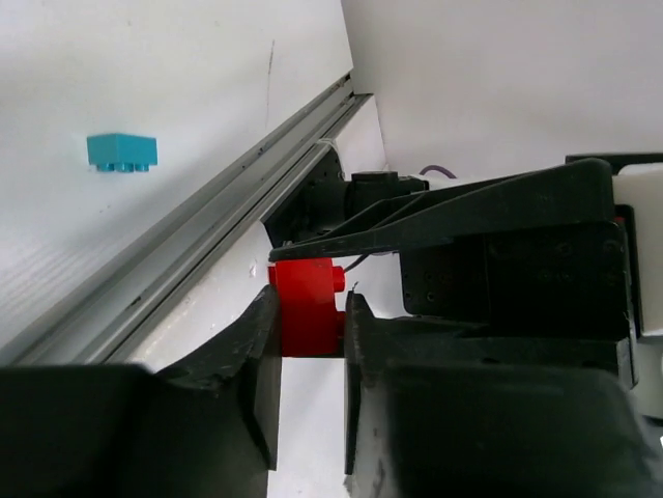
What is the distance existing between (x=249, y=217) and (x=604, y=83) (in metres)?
0.528

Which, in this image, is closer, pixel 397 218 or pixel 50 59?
pixel 397 218

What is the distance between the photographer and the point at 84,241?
0.275 meters

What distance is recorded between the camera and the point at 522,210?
14.4 cm

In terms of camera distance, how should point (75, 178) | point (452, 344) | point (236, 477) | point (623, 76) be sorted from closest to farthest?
point (236, 477), point (452, 344), point (75, 178), point (623, 76)

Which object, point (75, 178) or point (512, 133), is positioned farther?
point (512, 133)

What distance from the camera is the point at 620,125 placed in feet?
1.927

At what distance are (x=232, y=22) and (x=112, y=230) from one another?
24.1cm

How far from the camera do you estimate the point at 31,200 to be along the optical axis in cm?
24.5

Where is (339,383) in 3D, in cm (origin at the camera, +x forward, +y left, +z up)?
(65.8, -1.3, -21.1)

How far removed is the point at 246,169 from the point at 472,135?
42.3cm

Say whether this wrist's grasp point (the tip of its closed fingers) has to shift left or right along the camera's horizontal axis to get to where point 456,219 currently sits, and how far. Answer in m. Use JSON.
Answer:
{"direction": "right", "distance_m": 0.053}

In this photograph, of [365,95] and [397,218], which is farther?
[365,95]

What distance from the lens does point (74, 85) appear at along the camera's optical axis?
264 mm

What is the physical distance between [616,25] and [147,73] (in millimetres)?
577

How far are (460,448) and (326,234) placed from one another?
0.144 metres

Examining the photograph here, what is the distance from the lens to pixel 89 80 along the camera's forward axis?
0.895 ft

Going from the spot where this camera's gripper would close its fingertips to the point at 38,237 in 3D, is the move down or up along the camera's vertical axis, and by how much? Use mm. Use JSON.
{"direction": "up", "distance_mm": 26}

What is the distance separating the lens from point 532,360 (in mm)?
145

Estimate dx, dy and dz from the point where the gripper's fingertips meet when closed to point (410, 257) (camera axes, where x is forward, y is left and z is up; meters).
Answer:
(0.056, -0.046, 0.014)

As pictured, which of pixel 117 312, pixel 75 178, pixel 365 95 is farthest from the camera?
pixel 365 95

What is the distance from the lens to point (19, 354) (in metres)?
0.250

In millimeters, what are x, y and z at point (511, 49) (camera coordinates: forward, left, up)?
(588, -262, 297)

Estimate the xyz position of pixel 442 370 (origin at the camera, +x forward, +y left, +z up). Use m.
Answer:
(0.034, -0.009, -0.010)

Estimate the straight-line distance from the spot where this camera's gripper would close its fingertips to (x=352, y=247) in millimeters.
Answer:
24

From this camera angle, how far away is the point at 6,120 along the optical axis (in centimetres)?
23.1

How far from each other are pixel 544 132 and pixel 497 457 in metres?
0.718
